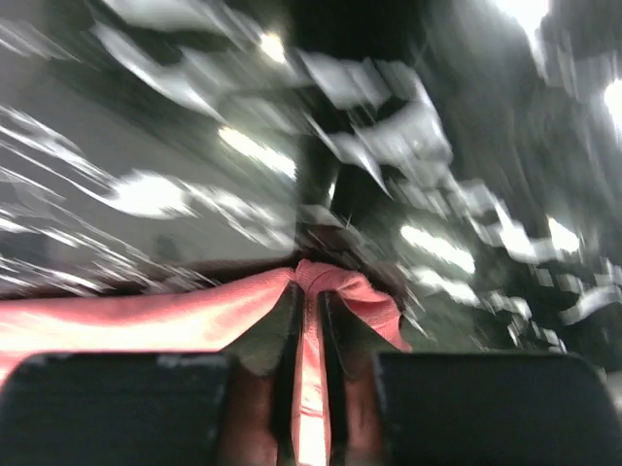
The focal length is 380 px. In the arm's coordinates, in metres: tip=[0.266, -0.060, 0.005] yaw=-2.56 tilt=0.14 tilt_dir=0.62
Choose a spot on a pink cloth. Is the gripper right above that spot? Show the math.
Pink cloth: at (199, 320)
Where the gripper would land: (311, 281)
Gap right in the image ≈ -0.046 m
Gap up in the image ≈ -0.019 m
Image right, in the arm's axes = (cos(yaw), sin(yaw)) = (cos(-2.56), sin(-2.56)) = (-0.836, -0.549)
Image up, in the arm's axes = (-sin(yaw), cos(yaw)) = (0.549, -0.836)
Move = gap right × image right + gap up × image up = -0.046 × (-0.836, -0.549) + (-0.019) × (0.549, -0.836) = (0.028, 0.041) m
New position = tip + move = (0.266, -0.060) + (0.028, 0.041) = (0.294, -0.019) m
Length of the move = √(0.028² + 0.041²) = 0.050 m
Lined up (within 0.02 m)? 0.050 ≥ 0.02, so no
